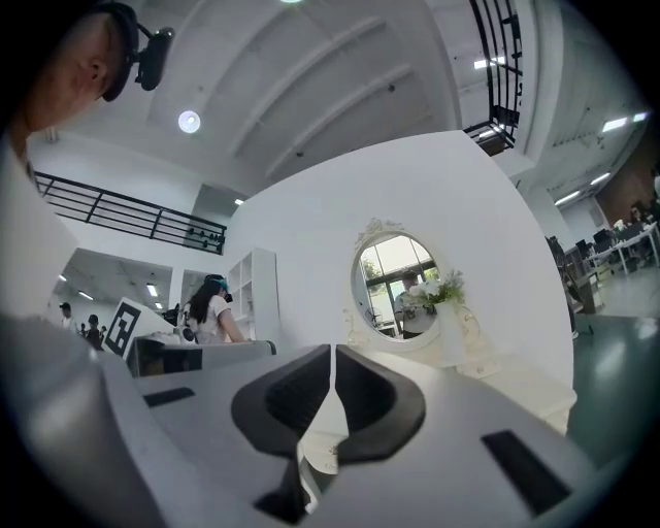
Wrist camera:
1. What's the z-distance of point (301, 248) from the camera? I need it in meters.
1.24
2. Is point (475, 288) more distant from the camera than 0.25 m? (yes/no)
yes
3. How far is point (207, 165) from me, looking through this camera? I need it in meters.
3.36
